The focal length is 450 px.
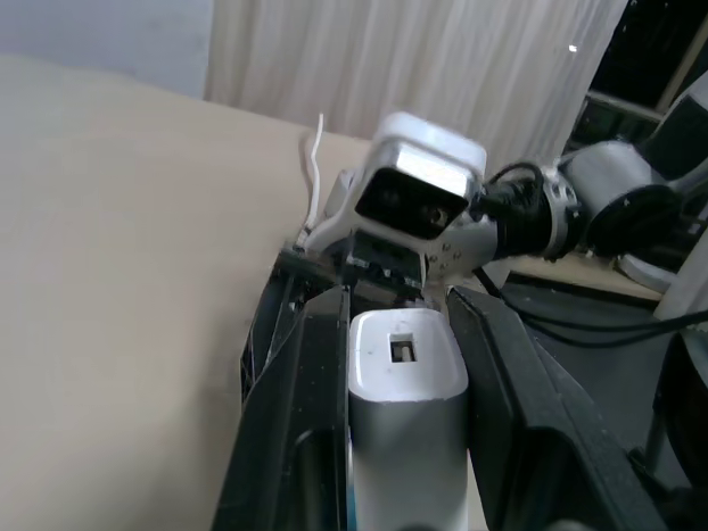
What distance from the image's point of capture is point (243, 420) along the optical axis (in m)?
0.064

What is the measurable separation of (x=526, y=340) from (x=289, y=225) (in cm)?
29.9

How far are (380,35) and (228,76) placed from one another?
1.408ft

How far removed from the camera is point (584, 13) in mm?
1304

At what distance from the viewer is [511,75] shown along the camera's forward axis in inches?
52.95

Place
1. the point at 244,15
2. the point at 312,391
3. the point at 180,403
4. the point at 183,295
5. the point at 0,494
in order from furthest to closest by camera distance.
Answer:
the point at 244,15 → the point at 183,295 → the point at 180,403 → the point at 0,494 → the point at 312,391

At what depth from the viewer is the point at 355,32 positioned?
1192 mm

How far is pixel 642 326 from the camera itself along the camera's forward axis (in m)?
0.355

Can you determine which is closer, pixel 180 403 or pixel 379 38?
pixel 180 403

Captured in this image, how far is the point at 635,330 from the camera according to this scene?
36.5 cm

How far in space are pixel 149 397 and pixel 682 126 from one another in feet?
1.168

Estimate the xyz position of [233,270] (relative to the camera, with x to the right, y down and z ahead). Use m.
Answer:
(-0.075, 0.003, 0.280)

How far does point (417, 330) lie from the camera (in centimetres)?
9.1

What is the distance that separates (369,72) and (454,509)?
1316 millimetres

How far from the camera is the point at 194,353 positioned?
211 millimetres

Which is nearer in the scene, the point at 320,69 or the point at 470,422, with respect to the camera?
the point at 470,422

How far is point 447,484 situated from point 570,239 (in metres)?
0.284

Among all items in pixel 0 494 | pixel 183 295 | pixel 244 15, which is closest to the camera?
pixel 0 494

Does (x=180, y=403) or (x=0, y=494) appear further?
(x=180, y=403)

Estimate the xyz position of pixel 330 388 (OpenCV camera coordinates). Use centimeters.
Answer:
(-0.3, 1.8, 6.6)

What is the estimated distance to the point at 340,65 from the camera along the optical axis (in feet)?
4.046

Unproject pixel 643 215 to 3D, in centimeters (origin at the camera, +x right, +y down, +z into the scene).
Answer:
(20.1, -3.5, 30.6)

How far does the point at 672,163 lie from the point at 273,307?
290 millimetres
